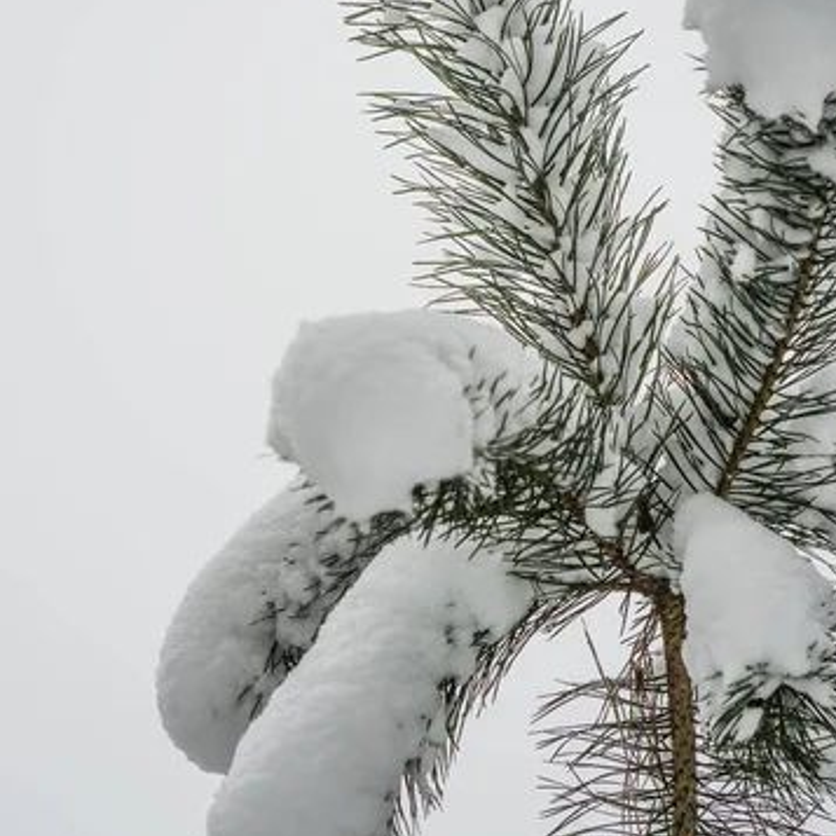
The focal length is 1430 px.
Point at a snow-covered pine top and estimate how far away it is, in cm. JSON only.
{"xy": [462, 1], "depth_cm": 70.1}
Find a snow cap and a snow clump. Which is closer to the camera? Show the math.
Snow cap: at (394, 403), depth ≈ 54.4 cm
Snow clump: at (357, 724), depth ≈ 67.4 cm
Comparison: 54.4 < 67.4
Closer: snow cap
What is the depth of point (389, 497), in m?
0.540
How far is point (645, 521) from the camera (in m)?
0.705
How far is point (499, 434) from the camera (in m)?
0.605
